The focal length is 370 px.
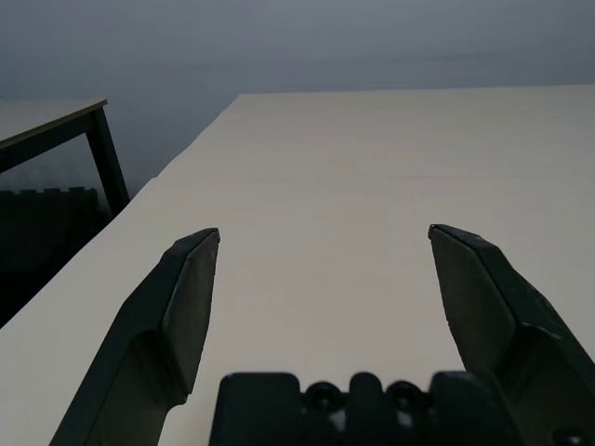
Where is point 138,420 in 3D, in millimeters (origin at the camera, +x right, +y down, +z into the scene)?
(-33, 40, 75)

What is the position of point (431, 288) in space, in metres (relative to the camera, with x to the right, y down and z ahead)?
(0.100, 0.047, 0.273)

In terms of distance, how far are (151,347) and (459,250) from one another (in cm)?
8.4

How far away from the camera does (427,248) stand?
318mm

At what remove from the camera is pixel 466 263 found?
0.101m

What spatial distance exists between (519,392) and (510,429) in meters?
0.030

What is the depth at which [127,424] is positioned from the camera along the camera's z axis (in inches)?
2.78

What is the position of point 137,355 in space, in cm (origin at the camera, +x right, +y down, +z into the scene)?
(-3.3, 2.7, 7.6)

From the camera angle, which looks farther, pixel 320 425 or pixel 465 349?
pixel 465 349

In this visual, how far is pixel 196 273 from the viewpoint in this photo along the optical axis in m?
0.104

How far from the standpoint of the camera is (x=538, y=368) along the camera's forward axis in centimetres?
7.5

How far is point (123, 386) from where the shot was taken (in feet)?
0.229

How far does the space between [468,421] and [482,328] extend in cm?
3.8

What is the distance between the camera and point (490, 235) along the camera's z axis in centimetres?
32.7

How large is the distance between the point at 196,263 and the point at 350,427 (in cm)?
6.4

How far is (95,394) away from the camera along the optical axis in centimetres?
6.5

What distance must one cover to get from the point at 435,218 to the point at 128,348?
330 millimetres

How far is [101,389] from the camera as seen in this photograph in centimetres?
6.5

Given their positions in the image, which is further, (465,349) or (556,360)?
(465,349)

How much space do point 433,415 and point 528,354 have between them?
0.033 meters
